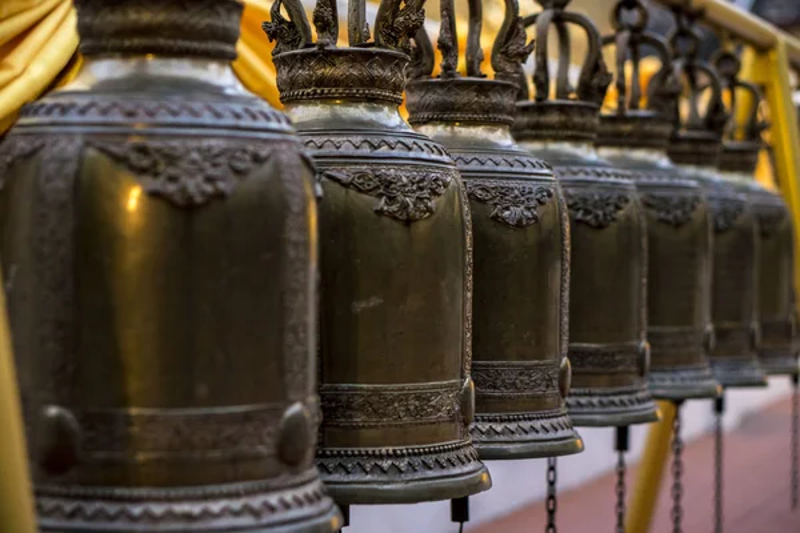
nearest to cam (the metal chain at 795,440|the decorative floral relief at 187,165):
the decorative floral relief
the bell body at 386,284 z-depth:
2.3 m
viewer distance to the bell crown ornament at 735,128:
3.8 m
